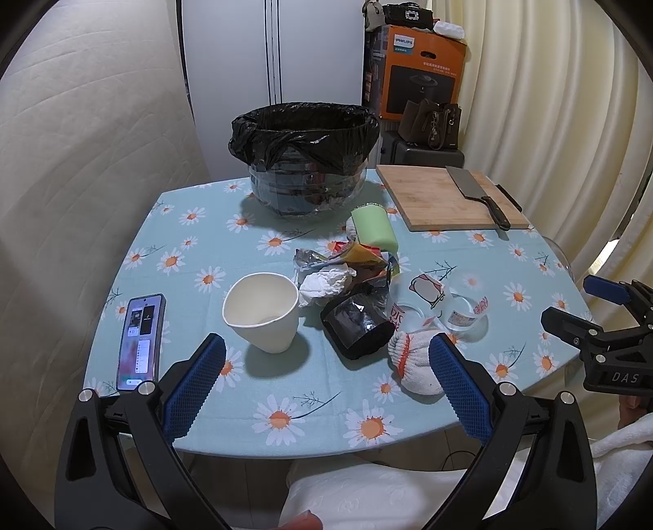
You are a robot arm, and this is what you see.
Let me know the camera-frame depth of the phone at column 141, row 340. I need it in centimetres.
28.4 centimetres.
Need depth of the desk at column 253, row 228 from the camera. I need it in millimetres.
460 millimetres.
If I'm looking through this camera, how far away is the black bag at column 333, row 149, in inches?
13.7 inches.
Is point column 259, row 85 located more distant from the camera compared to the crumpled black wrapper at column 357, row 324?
Yes.
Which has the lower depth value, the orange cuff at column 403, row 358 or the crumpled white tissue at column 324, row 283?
The orange cuff.
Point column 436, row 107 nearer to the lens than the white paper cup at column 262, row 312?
No.
